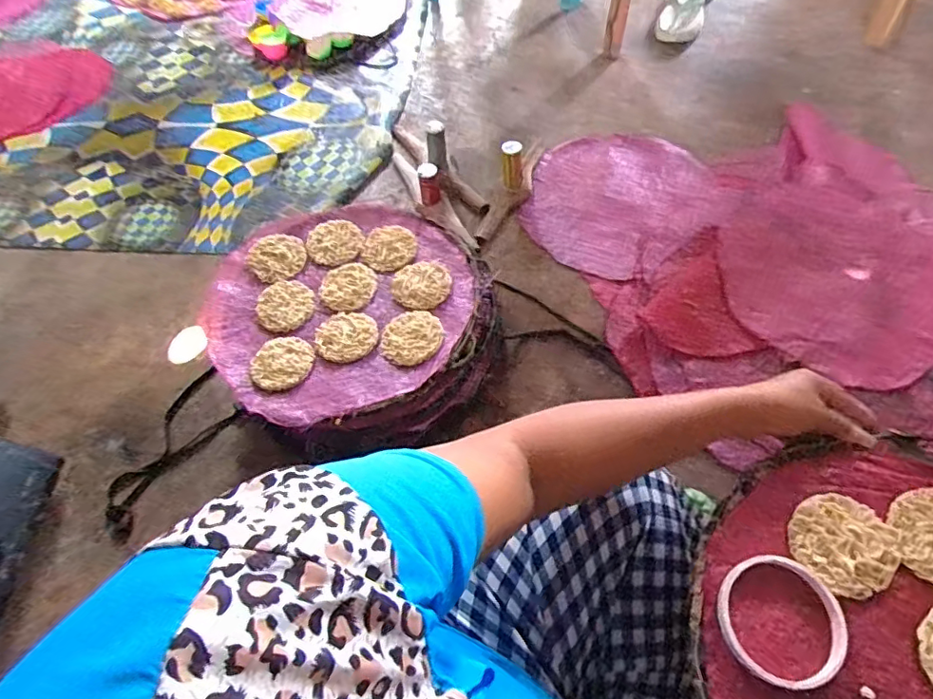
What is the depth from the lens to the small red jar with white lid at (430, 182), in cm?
98.7
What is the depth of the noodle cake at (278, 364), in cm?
69.4
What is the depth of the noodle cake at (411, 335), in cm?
70.1
